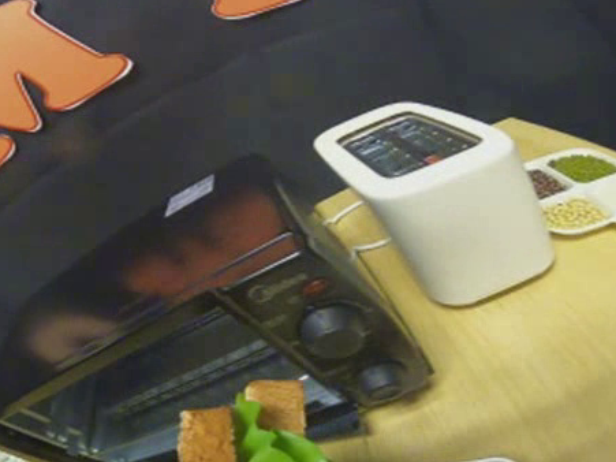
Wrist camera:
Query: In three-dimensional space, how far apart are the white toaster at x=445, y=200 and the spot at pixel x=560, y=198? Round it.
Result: approximately 20 cm
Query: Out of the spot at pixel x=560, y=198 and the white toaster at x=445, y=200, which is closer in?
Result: the white toaster at x=445, y=200
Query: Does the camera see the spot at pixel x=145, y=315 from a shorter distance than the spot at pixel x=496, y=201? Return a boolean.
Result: true
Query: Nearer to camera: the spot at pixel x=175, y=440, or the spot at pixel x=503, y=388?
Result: the spot at pixel x=503, y=388
